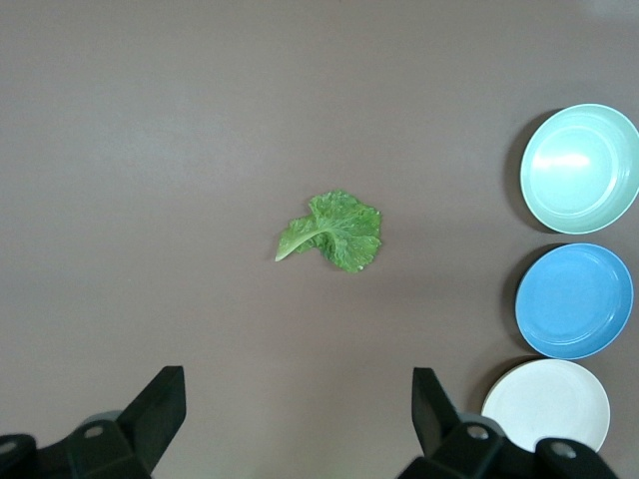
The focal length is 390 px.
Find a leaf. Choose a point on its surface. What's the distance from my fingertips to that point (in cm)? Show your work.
Where the fingertips would meet: at (298, 390), depth ≈ 16.4 cm
Leaf: at (340, 227), depth ≈ 59.7 cm
Ahead = object depth − fingertip depth = 59.7 − 16.4 = 43.3 cm
Right of the fingertips ≈ 3.8 cm
Down from the fingertips ≈ -8.8 cm
Straight-line distance = √(ahead² + right² + down²) = √(43.3² + 3.8² + (-8.8)²) = 44.3 cm
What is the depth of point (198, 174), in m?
0.591
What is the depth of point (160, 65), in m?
0.563
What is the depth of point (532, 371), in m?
0.658
